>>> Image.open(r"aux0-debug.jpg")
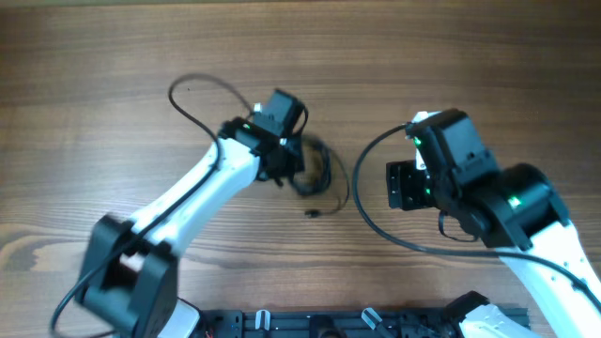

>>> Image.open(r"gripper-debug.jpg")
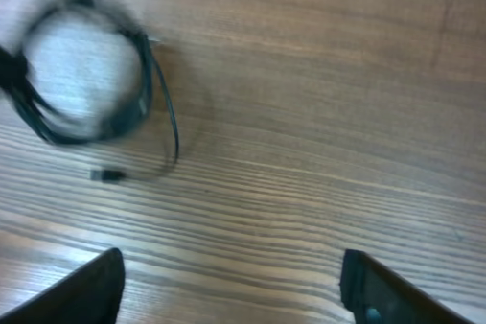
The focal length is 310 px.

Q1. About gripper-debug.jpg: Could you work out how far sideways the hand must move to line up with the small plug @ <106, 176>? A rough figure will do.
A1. Around 14 centimeters to the left.

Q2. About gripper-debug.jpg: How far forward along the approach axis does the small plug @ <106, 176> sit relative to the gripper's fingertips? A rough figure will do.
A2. I'd say 22 centimeters.

